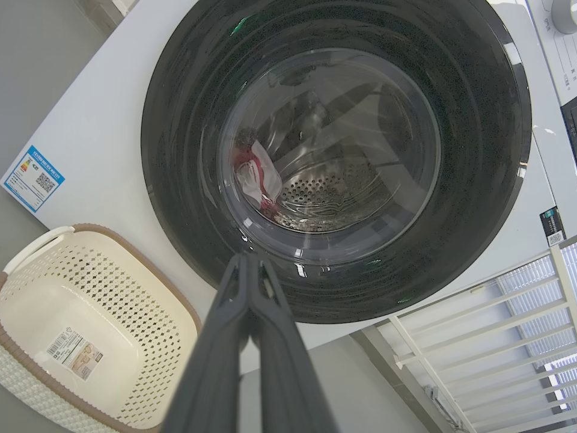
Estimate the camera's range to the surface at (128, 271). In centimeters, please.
45.7
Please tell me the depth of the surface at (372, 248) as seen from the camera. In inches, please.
17.2
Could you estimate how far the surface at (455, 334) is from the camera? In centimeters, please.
125.0
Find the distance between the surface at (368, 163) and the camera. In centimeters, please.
41.5
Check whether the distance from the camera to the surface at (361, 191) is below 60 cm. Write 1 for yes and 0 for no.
1
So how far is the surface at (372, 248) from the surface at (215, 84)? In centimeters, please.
30.5
